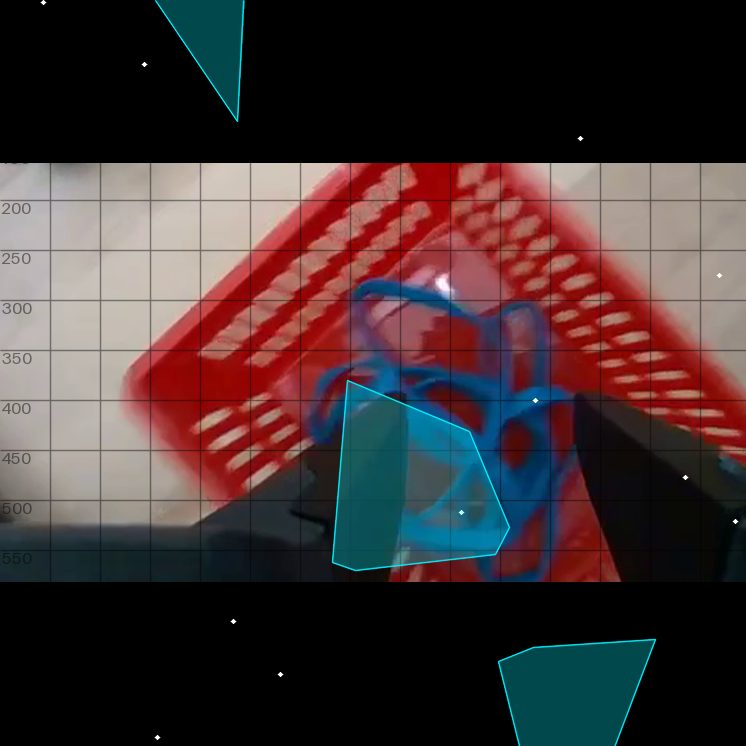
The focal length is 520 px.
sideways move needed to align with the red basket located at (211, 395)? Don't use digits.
Left eight centimetres
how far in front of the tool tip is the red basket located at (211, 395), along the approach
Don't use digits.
Four centimetres
